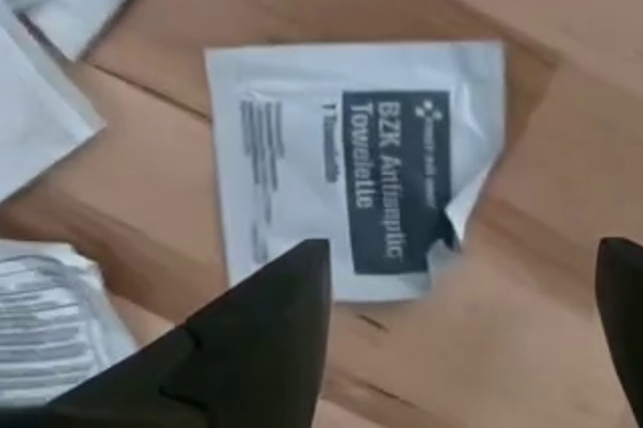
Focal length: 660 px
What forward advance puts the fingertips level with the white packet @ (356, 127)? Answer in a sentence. In the gripper's forward direction, the gap from the tips to the white packet @ (356, 127) measures 2.2 cm.
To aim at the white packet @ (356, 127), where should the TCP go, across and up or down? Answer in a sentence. Lining the jaws up with the white packet @ (356, 127) requires a translation of 2.1 cm to the left and 1.6 cm up.
